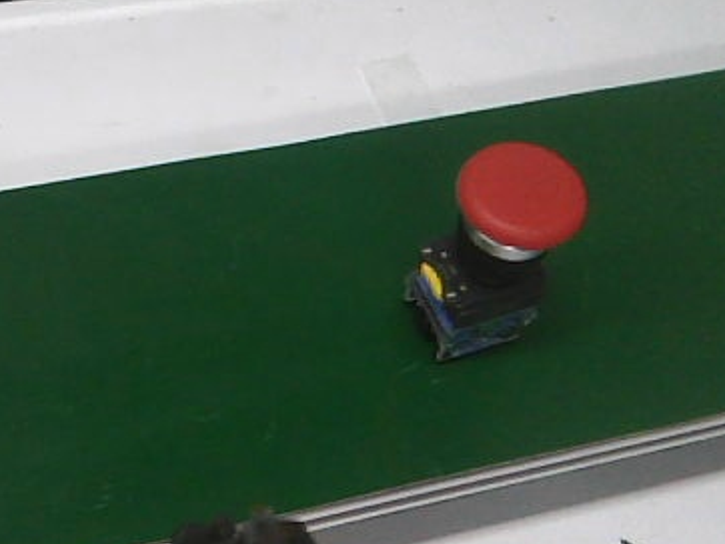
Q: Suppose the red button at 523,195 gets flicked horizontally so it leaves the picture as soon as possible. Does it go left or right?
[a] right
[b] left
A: a
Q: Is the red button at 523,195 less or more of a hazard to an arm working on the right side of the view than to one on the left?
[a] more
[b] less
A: a
